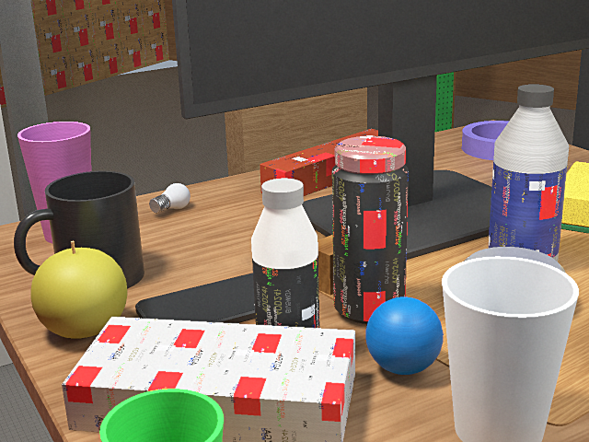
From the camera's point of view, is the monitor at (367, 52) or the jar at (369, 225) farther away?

The monitor.

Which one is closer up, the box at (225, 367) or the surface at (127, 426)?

The surface at (127, 426).

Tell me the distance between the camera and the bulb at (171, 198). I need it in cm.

93.5 cm.

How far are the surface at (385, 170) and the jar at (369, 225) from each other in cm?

4.5 cm.

